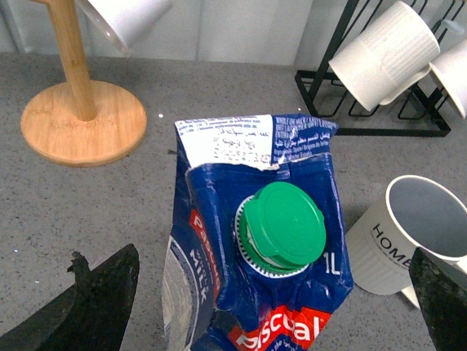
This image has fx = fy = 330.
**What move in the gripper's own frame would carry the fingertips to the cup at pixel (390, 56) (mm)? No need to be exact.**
right by 152 mm / up by 25 mm / forward by 303 mm

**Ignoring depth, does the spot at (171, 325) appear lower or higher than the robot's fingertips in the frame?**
lower

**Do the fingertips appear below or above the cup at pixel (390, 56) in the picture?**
below

